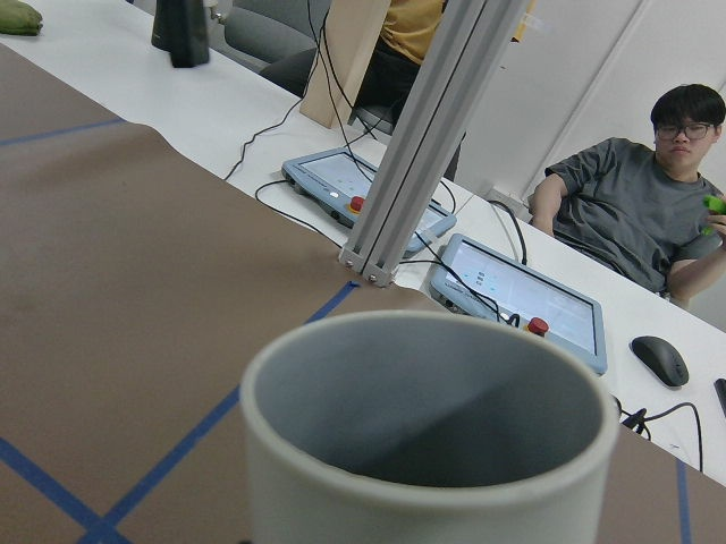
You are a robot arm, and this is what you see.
Can you see an aluminium post?

Yes.

Compute the depth of the seated person near (648, 204) in camera coordinates. No need to be exact.

Depth: 163 cm.

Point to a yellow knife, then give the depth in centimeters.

I can't find the yellow knife in this picture.

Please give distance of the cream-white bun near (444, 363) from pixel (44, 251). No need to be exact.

I can't tell, because I don't see any cream-white bun.

